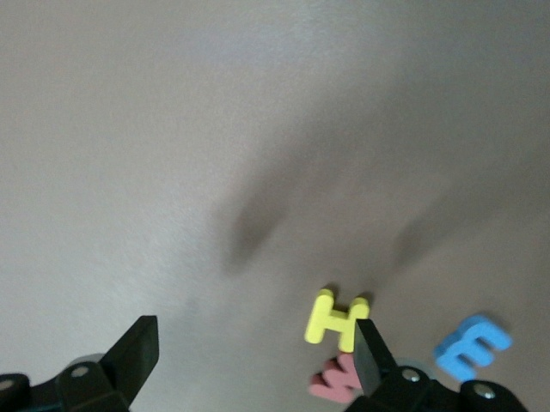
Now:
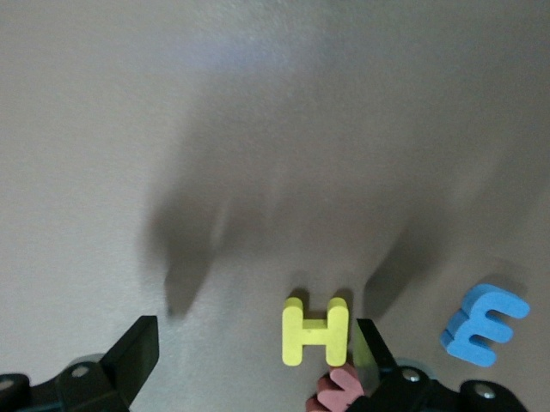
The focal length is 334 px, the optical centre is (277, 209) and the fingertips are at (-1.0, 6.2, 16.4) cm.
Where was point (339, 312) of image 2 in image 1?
[361, 309]
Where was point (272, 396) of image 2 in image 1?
[286, 366]
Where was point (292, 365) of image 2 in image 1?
[312, 342]
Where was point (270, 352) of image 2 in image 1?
[296, 328]
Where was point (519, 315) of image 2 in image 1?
[502, 346]
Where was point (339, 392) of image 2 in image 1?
[342, 374]
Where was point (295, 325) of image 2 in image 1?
[323, 311]
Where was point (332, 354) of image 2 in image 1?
[346, 341]
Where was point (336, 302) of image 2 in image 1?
[360, 301]
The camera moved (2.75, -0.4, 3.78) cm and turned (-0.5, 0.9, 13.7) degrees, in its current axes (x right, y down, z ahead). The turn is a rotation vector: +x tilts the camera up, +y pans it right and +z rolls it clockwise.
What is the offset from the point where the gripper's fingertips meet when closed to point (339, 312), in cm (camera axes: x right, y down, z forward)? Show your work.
Match in image 1: (361, 309)
Lens distortion: small
Without the rotation = (361, 309) rotated by (0.5, -0.9, -13.7) degrees = (376, 283)
Parallax in x = 376 − 339 = 37 px
Pixels from centre = 376 − 277 = 99 px
Depth = (focal length × move right − pixels from centre × move ahead) / parallax = (334 × 2.75 − 99 × 3.78) / 37 = (918.5 − 374.22) / 37 = 544.28 / 37 = 14.7 cm
Right of the camera = (x − centre x) × depth / focal length = (339 − 277) × 14.7 / 334 = 2.7 cm
Down from the camera = (y − centre y) × depth / focal length = (312 − 209) × 14.7 / 334 = 4.5 cm
Offset = (right, down, depth) − fingertips = (2.7, 4.5, 14.7) − (-1.0, 6.2, 16.4) = (3.7, -1.7, -1.7) cm
Would closing now pinch that exact spot? maybe
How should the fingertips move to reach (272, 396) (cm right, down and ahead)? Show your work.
Match in image 1: (286, 366)
Lens distortion: small
Without the rotation = (286, 366) rotated by (0.5, -0.9, -13.7) degrees = (317, 356)
Parallax in x = 317 − 272 = 45 px
Pixels from centre = 317 − 277 = 40 px
Depth = (focal length × move right − pixels from centre × move ahead) / parallax = (334 × 2.75 − 40 × 3.78) / 45 = (918.5 − 151.2) / 45 = 767.3 / 45 = 17.1 cm
Right of the camera = (x − centre x) × depth / focal length = (272 − 277) × 17.1 / 334 = -0.3 cm
Down from the camera = (y − centre y) × depth / focal length = (396 − 209) × 17.1 / 334 = 9.6 cm
Offset = (right, down, depth) − fingertips = (-0.3, 9.6, 17.1) − (-1.0, 6.2, 16.4) = (0.7, 3.4, 0.7) cm
Would closing now pinch that exact spot? no
